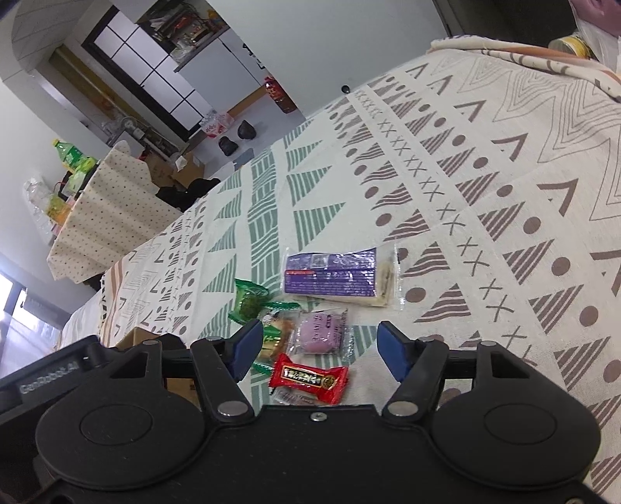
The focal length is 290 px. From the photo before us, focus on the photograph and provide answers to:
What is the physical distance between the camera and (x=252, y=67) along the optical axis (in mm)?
2112

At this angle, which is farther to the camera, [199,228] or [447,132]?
[199,228]

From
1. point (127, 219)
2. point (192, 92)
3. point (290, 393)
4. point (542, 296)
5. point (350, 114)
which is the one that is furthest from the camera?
point (192, 92)

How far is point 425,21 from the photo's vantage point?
1.027 m

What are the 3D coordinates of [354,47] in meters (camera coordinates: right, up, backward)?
(0.181, 1.035, -1.171)

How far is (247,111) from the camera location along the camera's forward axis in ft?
7.544

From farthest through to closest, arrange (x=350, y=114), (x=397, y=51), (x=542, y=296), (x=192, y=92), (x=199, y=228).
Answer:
(x=192, y=92)
(x=397, y=51)
(x=199, y=228)
(x=350, y=114)
(x=542, y=296)

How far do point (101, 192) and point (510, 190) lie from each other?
1.054 meters

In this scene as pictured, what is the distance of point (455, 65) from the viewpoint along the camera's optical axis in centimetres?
33.9

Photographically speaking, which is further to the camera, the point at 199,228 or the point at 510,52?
the point at 199,228

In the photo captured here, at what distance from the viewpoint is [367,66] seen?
1.252 meters

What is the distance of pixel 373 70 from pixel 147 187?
1.216m

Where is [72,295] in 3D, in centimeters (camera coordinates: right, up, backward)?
(-157.6, -26.1, -134.3)

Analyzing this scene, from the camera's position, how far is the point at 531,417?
4.3 centimetres

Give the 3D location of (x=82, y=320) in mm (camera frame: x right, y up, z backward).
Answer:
(-930, -261, -833)

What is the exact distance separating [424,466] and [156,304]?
592 mm

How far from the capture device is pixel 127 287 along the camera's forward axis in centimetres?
65.4

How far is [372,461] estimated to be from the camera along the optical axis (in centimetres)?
4.1

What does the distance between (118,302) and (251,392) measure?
61.2cm

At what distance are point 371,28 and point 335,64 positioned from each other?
0.916 ft

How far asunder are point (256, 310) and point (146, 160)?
6.920ft

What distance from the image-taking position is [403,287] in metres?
0.245

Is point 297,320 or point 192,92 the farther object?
point 192,92
